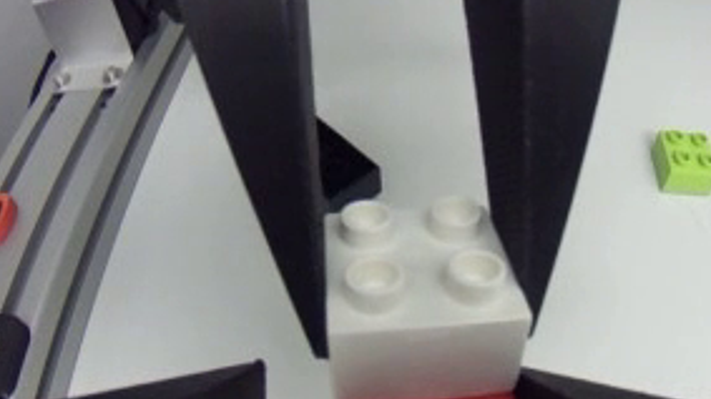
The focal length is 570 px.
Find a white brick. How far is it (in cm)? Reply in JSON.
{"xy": [428, 317], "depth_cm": 8.4}
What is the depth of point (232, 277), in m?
0.271
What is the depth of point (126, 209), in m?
0.299
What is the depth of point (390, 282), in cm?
9.0
